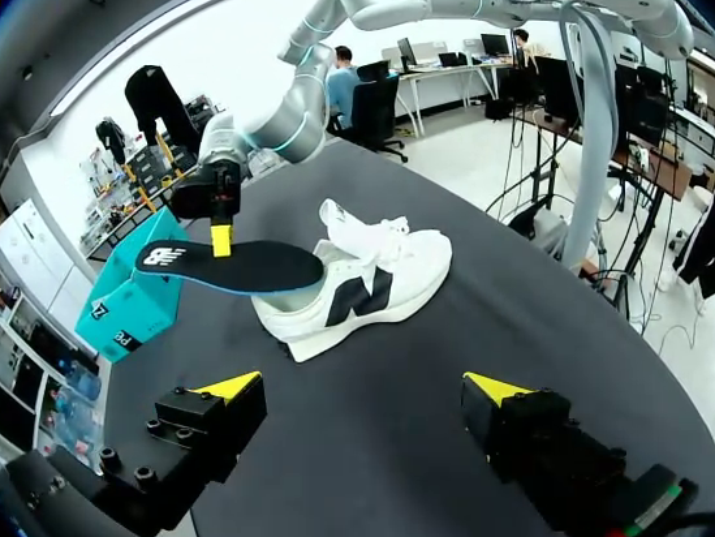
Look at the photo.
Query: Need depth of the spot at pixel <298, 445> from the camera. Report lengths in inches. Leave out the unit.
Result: 11.1
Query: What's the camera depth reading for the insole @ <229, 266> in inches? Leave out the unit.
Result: 12.1
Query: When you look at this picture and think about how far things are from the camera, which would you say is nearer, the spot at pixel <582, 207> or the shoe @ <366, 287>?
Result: shoe @ <366, 287>
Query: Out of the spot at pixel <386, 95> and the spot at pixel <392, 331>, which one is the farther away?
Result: spot at pixel <386, 95>
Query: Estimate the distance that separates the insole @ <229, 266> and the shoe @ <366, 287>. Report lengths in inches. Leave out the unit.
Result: 6.7
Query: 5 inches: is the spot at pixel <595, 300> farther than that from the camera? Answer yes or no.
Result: Yes.
